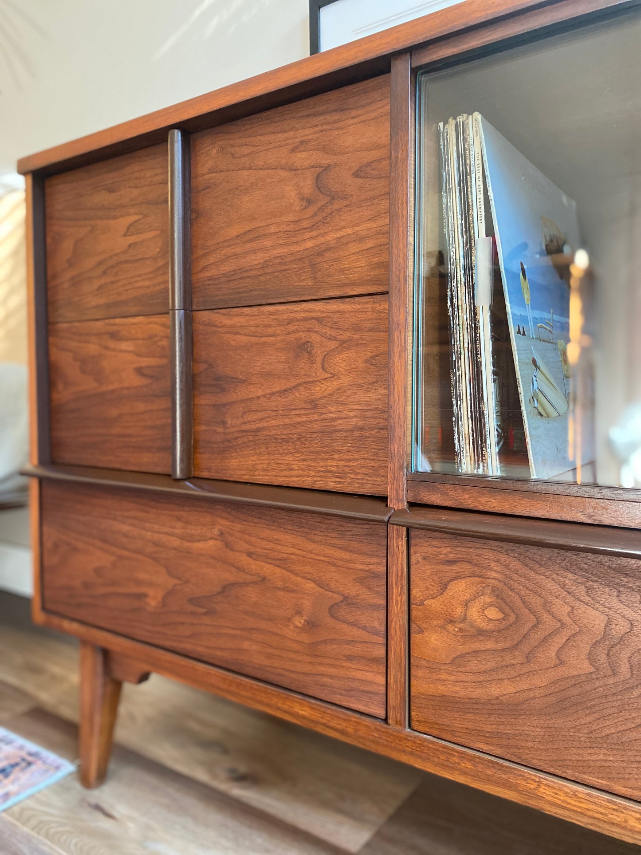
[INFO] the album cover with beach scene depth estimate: 81.1 cm
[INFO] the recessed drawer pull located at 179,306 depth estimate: 87.8 cm
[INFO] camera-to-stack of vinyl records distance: 75.6 cm
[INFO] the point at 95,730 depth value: 103.7 cm
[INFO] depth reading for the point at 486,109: 74.5 cm
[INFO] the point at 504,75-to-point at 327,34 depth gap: 32.1 cm
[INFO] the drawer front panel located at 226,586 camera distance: 86.0 cm
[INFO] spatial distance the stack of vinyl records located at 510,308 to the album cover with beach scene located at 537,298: 6.8 cm
